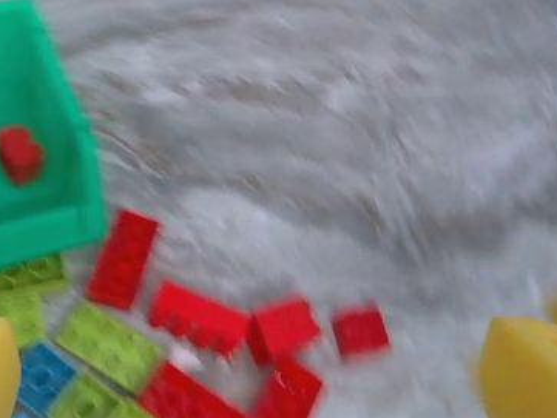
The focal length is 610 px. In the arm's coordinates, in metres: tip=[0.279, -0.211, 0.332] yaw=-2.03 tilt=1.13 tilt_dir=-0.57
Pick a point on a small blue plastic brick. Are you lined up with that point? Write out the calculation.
Small blue plastic brick: pixel (45, 374)
Going straight down, the gripper lands: below the image
Gap right in the image ≈ -0.052 m
Gap up in the image ≈ 0.075 m
Image right, in the arm's axes = (cos(yaw), sin(yaw)) = (cos(-2.03), sin(-2.03)) = (-0.443, -0.896)
Image up, in the arm's axes = (-sin(yaw), cos(yaw)) = (0.896, -0.443)
Move = gap right × image right + gap up × image up = -0.052 × (-0.443, -0.896) + 0.075 × (0.896, -0.443) = (0.090, 0.013) m
New position = tip + move = (0.279, -0.211) + (0.090, 0.013) = (0.369, -0.198) m
Distance to move = √(0.090² + 0.013²) = 0.091 m
Lined up (within 0.02 m)? 0.091 ≥ 0.02, so no
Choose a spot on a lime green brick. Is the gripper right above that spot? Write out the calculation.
Lime green brick: pixel (118, 350)
Going straight down, the gripper lands: below the image
Gap right in the image ≈ -0.011 m
Gap up in the image ≈ 0.095 m
Image right, in the arm's axes = (cos(yaw), sin(yaw)) = (cos(-2.03), sin(-2.03)) = (-0.443, -0.896)
Image up, in the arm's axes = (-sin(yaw), cos(yaw)) = (0.896, -0.443)
Move = gap right × image right + gap up × image up = -0.011 × (-0.443, -0.896) + 0.095 × (0.896, -0.443) = (0.090, -0.032) m
New position = tip + move = (0.279, -0.211) + (0.090, -0.032) = (0.369, -0.243) m
Distance to move = √(0.090² + (-0.032)²) = 0.096 m
Lined up (within 0.02 m)? 0.096 ≥ 0.02, so no
